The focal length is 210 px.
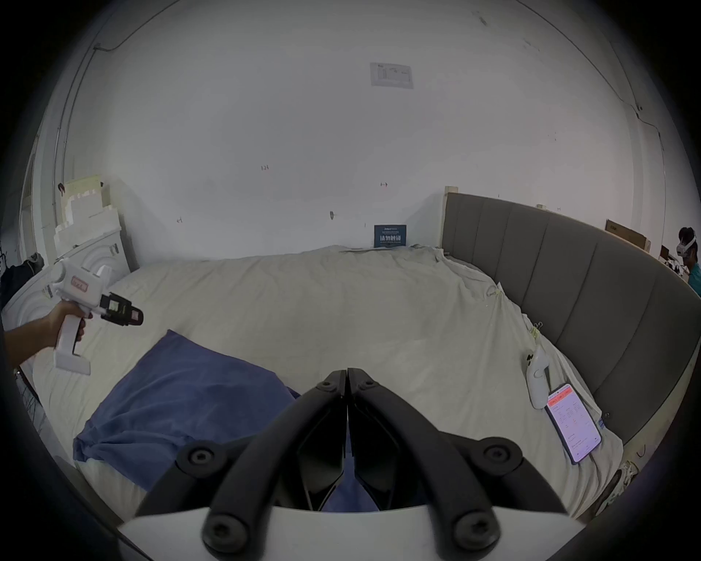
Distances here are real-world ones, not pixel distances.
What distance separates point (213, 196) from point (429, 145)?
1.23 meters

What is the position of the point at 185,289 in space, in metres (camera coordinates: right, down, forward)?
(-0.674, 0.035, 0.670)

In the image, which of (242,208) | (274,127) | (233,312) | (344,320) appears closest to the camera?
(344,320)

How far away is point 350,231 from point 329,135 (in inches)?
20.44

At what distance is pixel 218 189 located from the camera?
36.88 inches

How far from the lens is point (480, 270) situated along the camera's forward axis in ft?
2.09

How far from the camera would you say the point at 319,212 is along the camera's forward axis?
1.04 metres

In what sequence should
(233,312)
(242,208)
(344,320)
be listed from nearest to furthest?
(344,320) → (233,312) → (242,208)

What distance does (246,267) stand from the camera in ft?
2.84

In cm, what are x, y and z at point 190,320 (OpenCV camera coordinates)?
(-48.3, 11.8, 49.5)

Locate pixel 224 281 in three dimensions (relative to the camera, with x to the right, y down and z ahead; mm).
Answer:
(-506, 1, 736)

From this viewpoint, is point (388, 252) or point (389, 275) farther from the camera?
point (388, 252)

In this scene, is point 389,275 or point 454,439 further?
point 389,275

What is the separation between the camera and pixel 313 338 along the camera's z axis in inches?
17.85

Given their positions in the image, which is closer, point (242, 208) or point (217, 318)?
point (217, 318)

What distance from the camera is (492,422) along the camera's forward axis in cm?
23.6

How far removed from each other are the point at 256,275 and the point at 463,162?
3.957 ft

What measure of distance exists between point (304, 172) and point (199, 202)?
2.178 ft

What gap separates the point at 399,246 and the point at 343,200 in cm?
38.2

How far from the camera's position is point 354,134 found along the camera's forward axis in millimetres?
871

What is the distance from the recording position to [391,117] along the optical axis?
830 mm

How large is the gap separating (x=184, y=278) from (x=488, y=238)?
1.29 meters

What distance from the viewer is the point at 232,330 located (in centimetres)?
47.0
